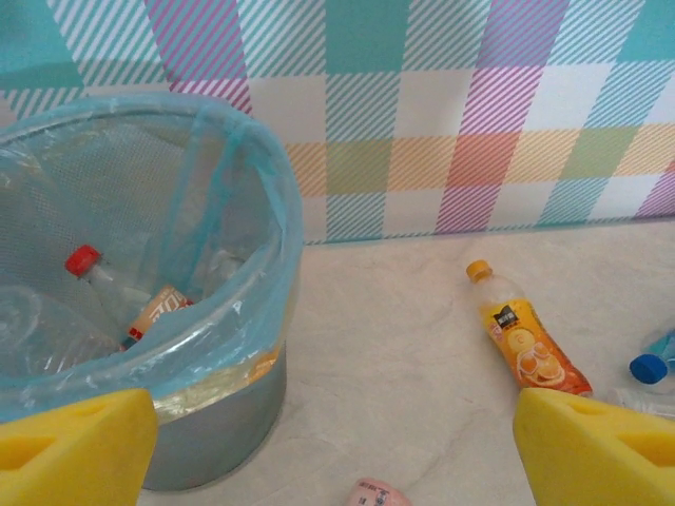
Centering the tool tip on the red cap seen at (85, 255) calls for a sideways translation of 232 millimetres to the left.
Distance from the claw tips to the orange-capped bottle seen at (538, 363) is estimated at 419 millimetres.
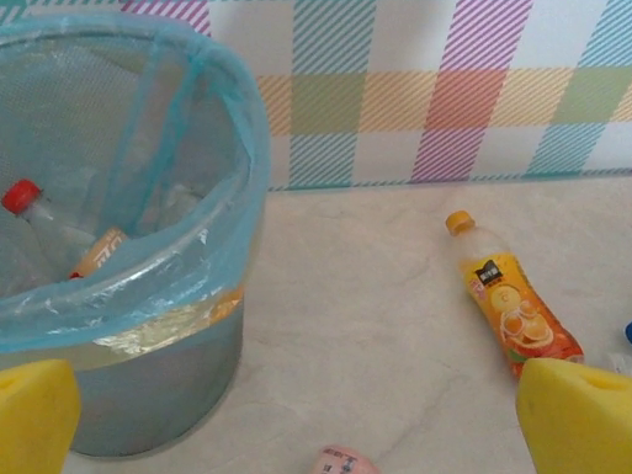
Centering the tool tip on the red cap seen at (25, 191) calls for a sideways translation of 228 millimetres to the left.
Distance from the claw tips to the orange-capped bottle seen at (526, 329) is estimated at 435 millimetres.
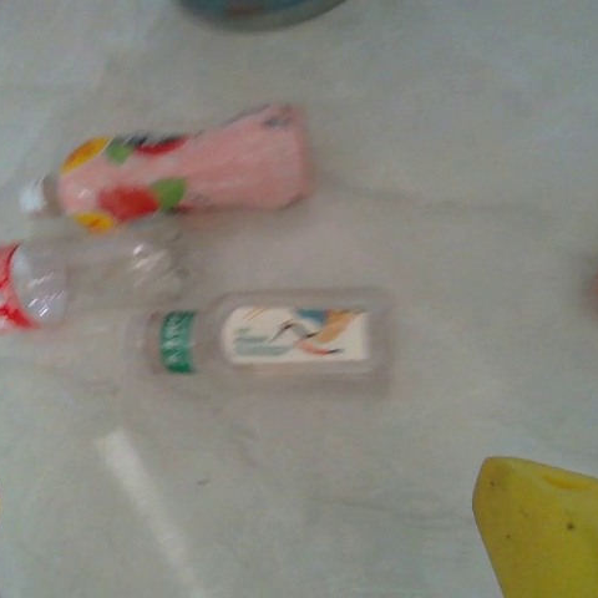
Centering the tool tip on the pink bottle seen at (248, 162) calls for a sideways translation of 11 millimetres to the right.
